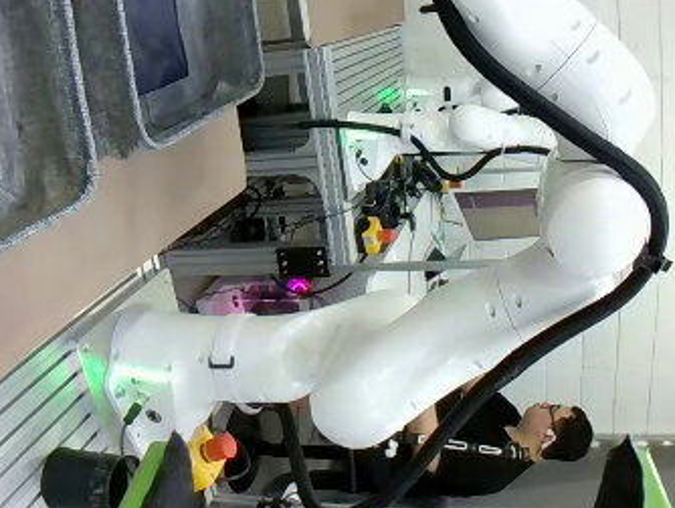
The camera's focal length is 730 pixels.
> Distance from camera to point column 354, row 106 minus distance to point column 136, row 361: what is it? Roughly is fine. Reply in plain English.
1.01 metres behind.
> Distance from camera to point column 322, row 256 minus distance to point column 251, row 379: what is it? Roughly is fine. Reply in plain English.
1.02 metres behind.
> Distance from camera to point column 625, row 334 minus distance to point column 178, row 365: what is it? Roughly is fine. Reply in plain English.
2.20 metres behind.
